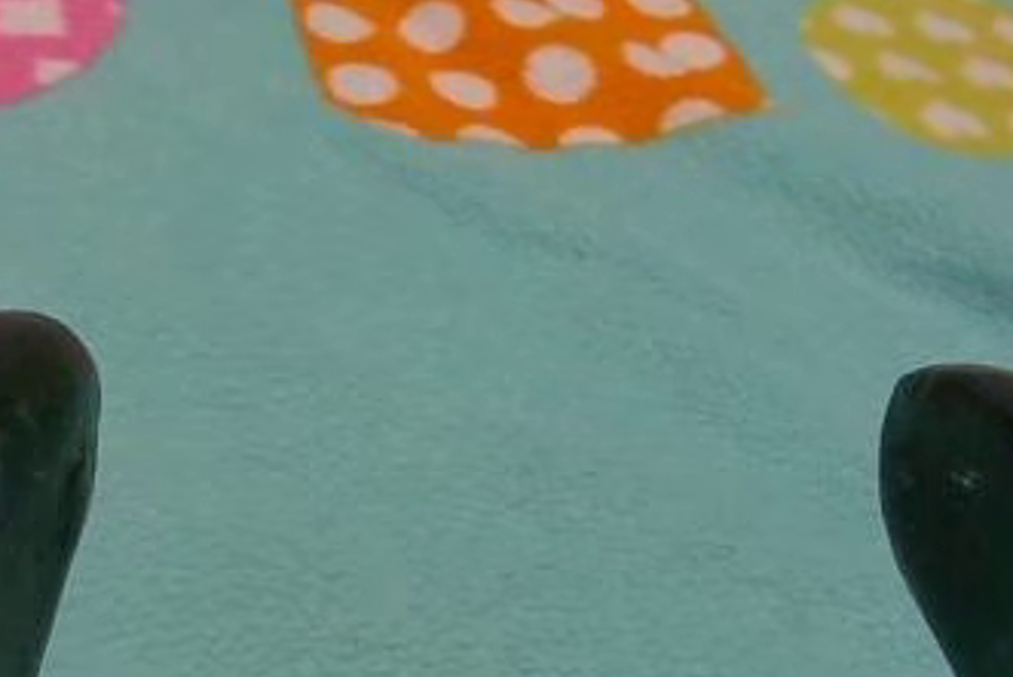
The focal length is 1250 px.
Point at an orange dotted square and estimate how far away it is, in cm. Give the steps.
Pixel: (451, 26)
Edges: (296, 7), (735, 50)
Size in pixels = √((735 - 296)² + (50 - 7)²) = 441 px
True size ≈ 13.3 cm
Distance = focal length × true size / size in pixels = 1250 × 13.3 / 441 = 37.7 cm
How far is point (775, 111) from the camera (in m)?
0.356
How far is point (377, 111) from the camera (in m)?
0.321
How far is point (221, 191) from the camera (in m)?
0.287
